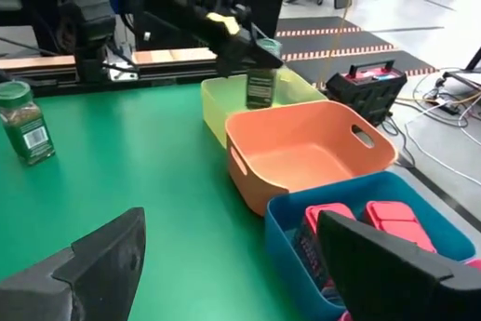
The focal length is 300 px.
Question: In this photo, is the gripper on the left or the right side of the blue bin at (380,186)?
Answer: left

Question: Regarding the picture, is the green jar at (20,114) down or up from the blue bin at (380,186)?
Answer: up

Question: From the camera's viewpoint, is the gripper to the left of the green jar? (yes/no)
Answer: no

